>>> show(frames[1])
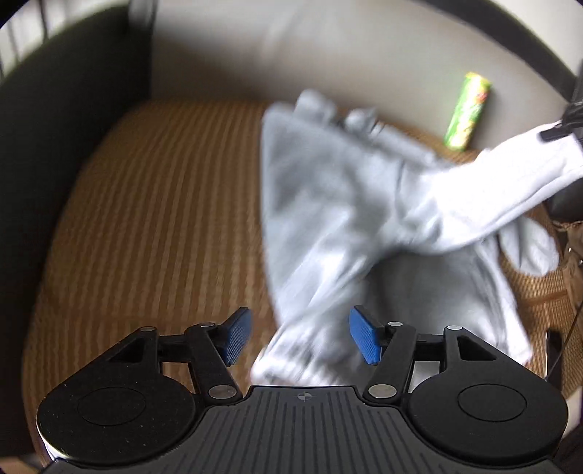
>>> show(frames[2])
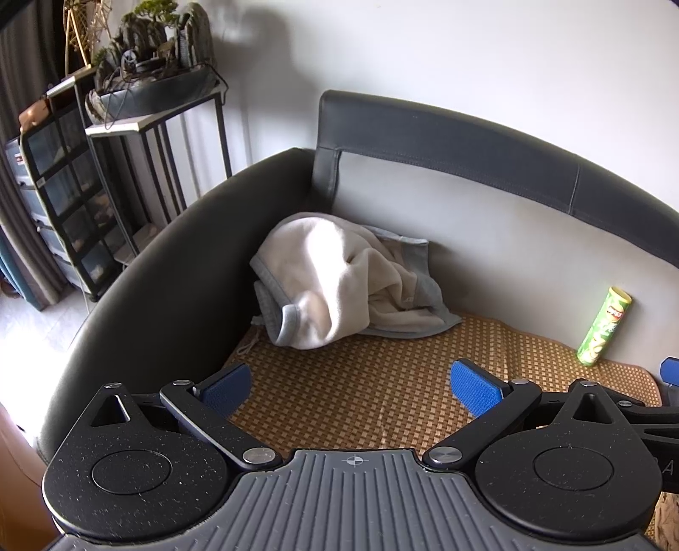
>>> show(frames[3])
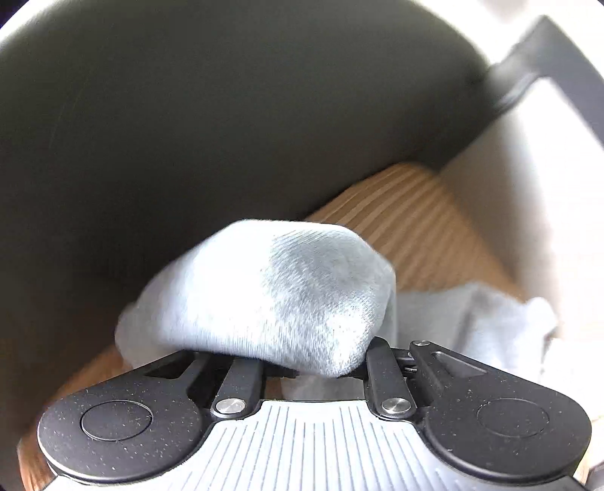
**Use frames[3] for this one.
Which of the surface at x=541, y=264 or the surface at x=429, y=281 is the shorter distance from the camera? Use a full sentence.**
Between the surface at x=541, y=264 and the surface at x=429, y=281, the one closer to the camera is the surface at x=429, y=281.

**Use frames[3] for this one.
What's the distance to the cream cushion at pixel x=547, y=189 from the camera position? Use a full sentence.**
The cream cushion at pixel x=547, y=189 lies at roughly 33.1 cm from the camera.

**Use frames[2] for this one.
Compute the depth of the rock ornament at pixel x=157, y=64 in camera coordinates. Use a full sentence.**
The range from the camera to the rock ornament at pixel x=157, y=64 is 47.8 cm.

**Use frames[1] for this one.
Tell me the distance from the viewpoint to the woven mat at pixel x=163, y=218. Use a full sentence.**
The depth of the woven mat at pixel x=163, y=218 is 29.2 cm.

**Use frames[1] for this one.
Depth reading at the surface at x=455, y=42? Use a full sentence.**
The distance between the lens and the surface at x=455, y=42 is 42.3 cm.

